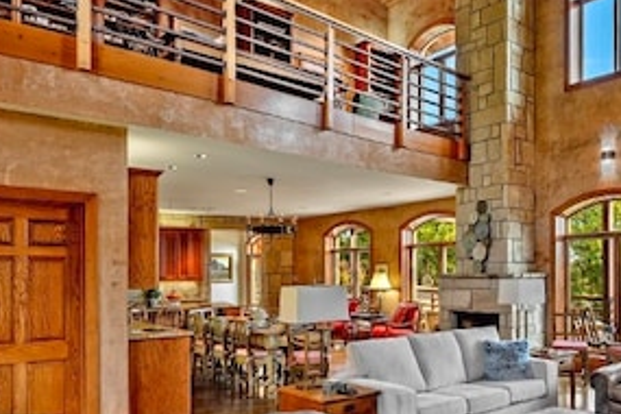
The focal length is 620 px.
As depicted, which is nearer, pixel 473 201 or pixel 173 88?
pixel 173 88

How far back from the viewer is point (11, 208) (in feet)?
17.0

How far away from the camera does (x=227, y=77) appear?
5714mm

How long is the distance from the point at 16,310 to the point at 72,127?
4.76ft

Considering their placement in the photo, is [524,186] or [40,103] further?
[524,186]

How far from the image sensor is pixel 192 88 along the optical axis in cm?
557

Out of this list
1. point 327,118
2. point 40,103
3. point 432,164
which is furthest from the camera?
point 432,164

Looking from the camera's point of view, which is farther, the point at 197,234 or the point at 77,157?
the point at 197,234

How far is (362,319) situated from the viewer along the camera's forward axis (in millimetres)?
11043

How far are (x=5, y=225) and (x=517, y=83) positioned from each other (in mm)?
5817

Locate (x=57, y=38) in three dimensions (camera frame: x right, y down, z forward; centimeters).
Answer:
(-173, -116, 497)

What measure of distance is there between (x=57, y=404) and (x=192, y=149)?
8.38ft

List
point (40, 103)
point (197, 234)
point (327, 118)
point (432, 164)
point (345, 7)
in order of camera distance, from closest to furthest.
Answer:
point (40, 103) < point (327, 118) < point (432, 164) < point (345, 7) < point (197, 234)

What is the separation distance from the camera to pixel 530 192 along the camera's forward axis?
7.81 m

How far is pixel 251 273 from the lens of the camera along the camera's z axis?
14947mm

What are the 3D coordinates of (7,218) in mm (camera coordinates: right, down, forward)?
(-2193, 124, 5147)

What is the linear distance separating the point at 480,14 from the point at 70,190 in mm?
5523

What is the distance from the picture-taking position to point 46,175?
5.16 metres

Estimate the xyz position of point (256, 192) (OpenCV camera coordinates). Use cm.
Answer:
(-74, -18, 977)

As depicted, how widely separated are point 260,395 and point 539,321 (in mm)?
3501

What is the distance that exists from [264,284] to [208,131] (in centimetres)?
961

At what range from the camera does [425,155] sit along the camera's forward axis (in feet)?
24.7

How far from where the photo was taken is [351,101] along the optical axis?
723cm
